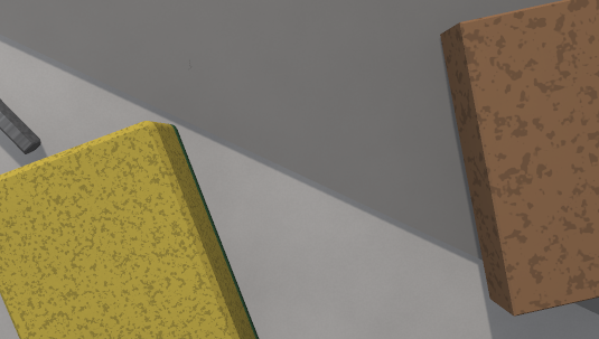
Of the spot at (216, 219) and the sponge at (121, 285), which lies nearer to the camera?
That would be the sponge at (121, 285).
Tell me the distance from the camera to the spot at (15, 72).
Roughly 180 mm from the viewpoint.
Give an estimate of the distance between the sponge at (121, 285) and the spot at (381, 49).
Best guess: 131 mm.
